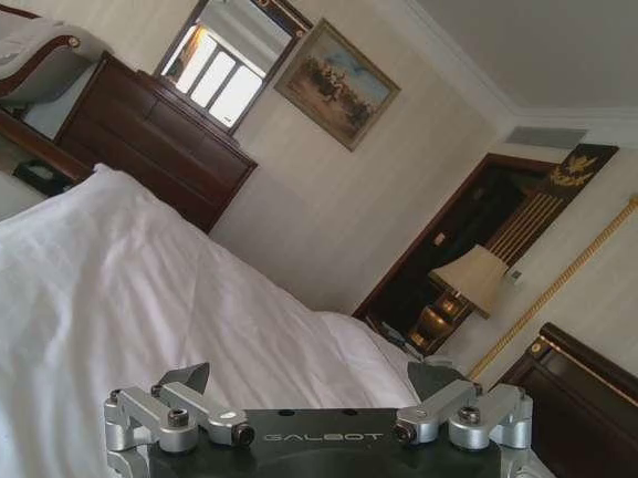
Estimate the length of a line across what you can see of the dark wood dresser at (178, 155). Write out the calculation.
Physical size: about 114.3 cm
Opposite edges: (80, 97), (237, 190)
Size in the image = sqrt((237 - 80)^2 + (190 - 97)^2) = 182 px
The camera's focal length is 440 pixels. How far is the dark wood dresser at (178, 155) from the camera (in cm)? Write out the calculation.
Depth = focal length * physical size / size in the image = 440 * 114.3 / 182 = 276.3 cm
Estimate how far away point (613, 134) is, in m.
2.65
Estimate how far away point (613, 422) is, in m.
1.79
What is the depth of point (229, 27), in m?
3.08
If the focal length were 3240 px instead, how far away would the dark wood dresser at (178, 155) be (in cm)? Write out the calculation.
Depth = focal length * physical size / size in the image = 3240 * 114.3 / 182 = 2034.8 cm
